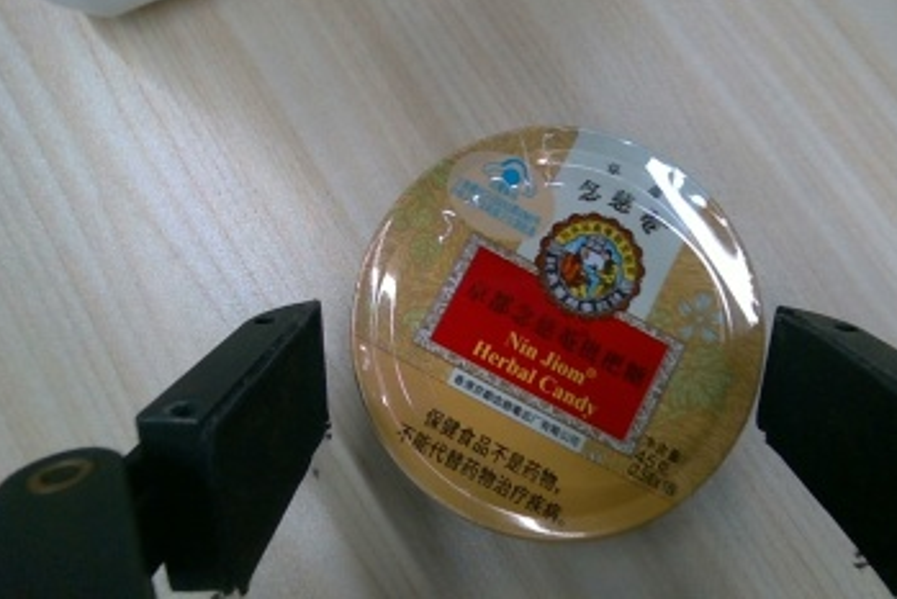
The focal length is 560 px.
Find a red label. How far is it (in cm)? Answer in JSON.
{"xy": [582, 361], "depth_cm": 9.5}
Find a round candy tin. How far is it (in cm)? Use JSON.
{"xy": [559, 327], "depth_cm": 9.5}
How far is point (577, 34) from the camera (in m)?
0.127
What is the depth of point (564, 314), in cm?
9.5
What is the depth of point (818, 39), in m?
0.130
